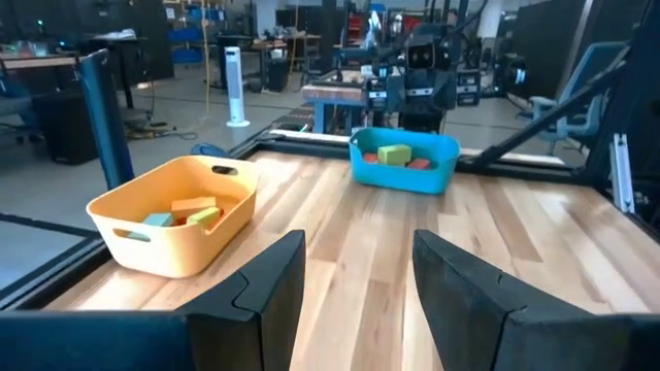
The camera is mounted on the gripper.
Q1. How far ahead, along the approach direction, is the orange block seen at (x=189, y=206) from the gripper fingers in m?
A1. 0.35 meters

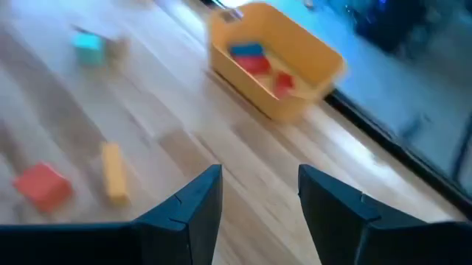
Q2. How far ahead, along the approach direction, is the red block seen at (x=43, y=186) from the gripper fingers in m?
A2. 0.09 meters

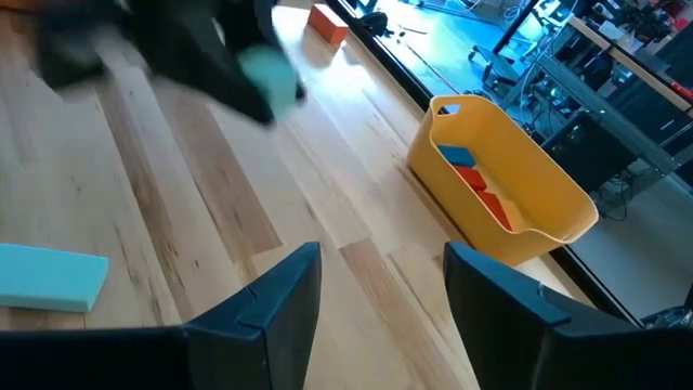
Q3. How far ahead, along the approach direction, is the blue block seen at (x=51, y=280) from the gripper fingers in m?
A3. 0.06 meters

